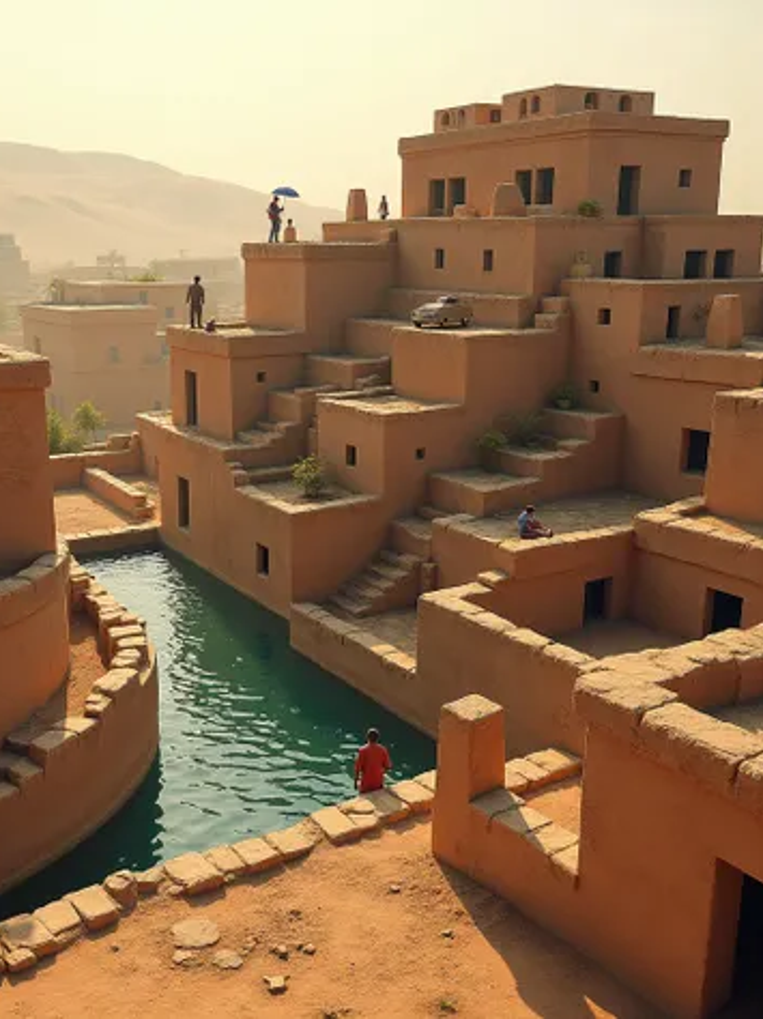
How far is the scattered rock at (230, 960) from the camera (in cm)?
862.5
